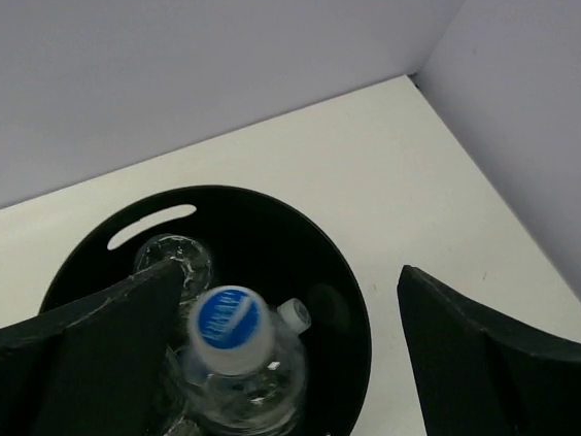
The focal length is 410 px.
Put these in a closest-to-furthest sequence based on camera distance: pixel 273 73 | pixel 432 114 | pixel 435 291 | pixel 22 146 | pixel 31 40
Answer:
1. pixel 435 291
2. pixel 31 40
3. pixel 22 146
4. pixel 273 73
5. pixel 432 114

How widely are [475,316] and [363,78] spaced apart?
2.057 ft

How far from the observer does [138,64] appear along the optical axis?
0.41 metres

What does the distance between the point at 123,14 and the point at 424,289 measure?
0.37 meters

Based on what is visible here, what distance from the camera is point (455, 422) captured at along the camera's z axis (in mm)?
92

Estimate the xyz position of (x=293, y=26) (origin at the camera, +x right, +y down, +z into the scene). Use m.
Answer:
(0.003, -0.226, 0.480)

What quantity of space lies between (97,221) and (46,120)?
134 mm

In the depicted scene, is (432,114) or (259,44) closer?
(259,44)

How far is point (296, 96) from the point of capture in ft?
1.99

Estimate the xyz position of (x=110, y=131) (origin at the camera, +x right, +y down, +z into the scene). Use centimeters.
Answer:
(-20.5, -9.9, 47.0)

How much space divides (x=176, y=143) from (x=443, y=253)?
0.41 m

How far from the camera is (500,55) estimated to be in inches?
23.54

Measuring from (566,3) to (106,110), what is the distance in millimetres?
571

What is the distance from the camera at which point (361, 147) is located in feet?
2.07

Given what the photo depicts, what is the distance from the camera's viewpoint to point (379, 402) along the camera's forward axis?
0.47 metres

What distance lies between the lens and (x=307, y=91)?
61.2 centimetres

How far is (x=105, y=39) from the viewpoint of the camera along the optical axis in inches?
14.69

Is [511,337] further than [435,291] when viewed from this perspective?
No

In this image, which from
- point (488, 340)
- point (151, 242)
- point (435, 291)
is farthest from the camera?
point (151, 242)

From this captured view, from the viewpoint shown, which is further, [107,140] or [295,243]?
[107,140]

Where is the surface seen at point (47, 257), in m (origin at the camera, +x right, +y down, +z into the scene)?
(-0.277, 0.045, 0.468)

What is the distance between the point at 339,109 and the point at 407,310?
1.841 feet

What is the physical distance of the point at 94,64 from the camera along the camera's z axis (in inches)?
15.29
